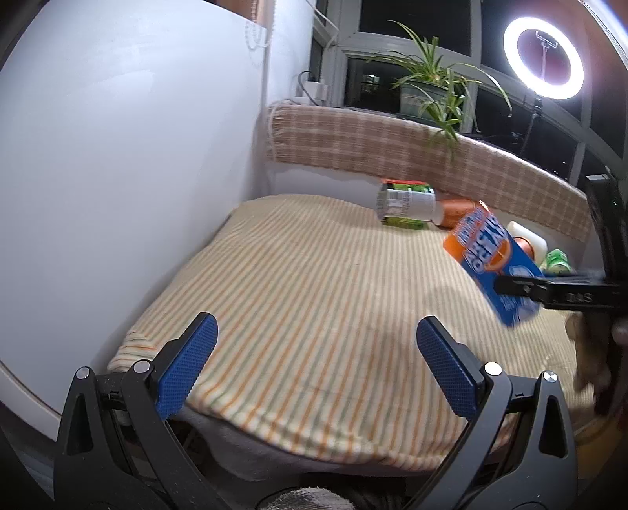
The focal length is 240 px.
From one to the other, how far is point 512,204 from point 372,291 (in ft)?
1.45

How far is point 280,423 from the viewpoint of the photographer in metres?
0.14

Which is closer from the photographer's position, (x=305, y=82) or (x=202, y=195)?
(x=202, y=195)

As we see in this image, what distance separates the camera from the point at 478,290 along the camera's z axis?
0.29 m

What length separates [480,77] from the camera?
2.467 ft

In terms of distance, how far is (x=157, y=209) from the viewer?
0.28 metres

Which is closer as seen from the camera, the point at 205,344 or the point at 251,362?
the point at 205,344

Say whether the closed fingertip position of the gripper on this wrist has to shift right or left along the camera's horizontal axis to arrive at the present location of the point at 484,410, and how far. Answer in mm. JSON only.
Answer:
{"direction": "right", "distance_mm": 48}

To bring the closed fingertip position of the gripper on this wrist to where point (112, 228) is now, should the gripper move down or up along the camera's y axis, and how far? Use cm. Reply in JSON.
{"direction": "up", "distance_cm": 5.8}

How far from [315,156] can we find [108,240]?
426 mm

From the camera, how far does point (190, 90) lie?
10.25 inches

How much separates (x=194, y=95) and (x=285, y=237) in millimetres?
264

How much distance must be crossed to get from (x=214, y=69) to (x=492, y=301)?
1.596 feet

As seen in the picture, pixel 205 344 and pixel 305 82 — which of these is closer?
pixel 205 344

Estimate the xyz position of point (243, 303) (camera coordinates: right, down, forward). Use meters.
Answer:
(-0.074, 0.058, 0.240)

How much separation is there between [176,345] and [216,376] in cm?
11.7

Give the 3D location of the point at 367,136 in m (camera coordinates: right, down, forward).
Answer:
(0.108, -0.227, 0.447)

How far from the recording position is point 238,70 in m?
0.34

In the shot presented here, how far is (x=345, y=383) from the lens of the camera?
17.7 cm

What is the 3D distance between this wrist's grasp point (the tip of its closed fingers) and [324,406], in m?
0.09

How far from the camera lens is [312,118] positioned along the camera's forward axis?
1.492ft

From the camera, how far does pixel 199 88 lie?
27.6 centimetres

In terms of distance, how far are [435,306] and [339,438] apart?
19.2 cm

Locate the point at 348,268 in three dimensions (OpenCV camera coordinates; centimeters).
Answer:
(4.4, 2.6, 30.7)

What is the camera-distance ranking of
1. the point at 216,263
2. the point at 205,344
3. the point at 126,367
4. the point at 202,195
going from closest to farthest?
1. the point at 205,344
2. the point at 126,367
3. the point at 216,263
4. the point at 202,195

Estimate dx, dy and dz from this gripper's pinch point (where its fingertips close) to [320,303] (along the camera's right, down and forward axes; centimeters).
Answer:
(0.7, 2.4, 12.4)

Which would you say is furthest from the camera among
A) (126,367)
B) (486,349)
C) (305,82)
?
(305,82)
